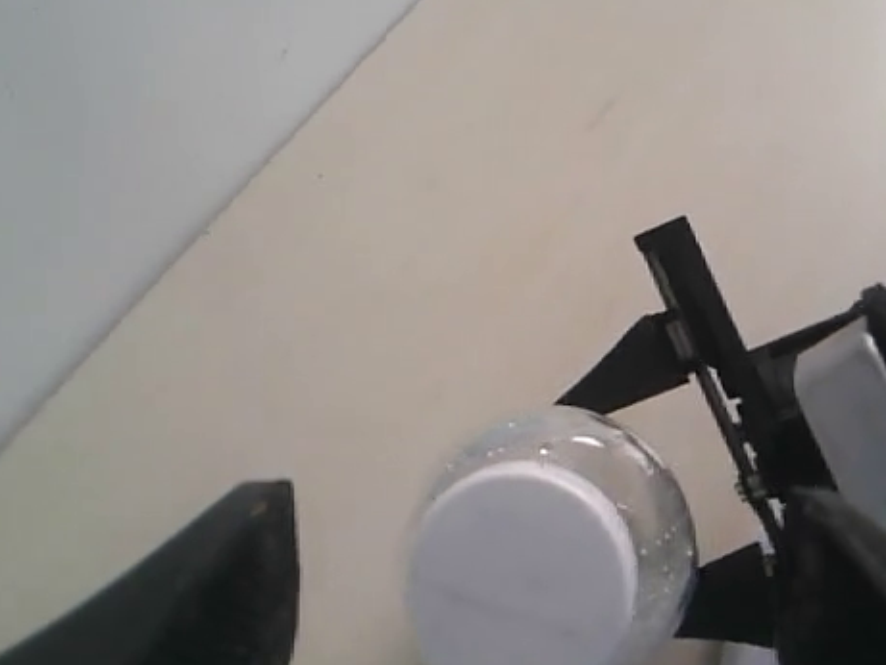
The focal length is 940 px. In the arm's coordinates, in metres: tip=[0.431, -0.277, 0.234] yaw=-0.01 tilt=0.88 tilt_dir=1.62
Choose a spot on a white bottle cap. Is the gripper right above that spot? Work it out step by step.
White bottle cap: at (525, 566)
Going straight down, the gripper lands at: (562, 614)
Offset right in the image ≈ -0.006 m
Offset up in the image ≈ 0.007 m
Image right, in the arm's axes = (cos(yaw), sin(yaw)) = (cos(-0.01), sin(-0.01)) = (1.000, -0.010)
Image up, in the arm's axes = (-sin(yaw), cos(yaw)) = (0.010, 1.000)
Move = offset right × image right + offset up × image up = -0.006 × (1.000, -0.010) + 0.007 × (0.010, 1.000) = (-0.006, 0.007) m
Target = tip + move = (0.431, -0.277) + (-0.006, 0.007) = (0.425, -0.270) m
Distance to move = √((-0.006)² + 0.007²) = 0.009 m
Lined up (within 0.02 m)? 0.009 < 0.02, so yes
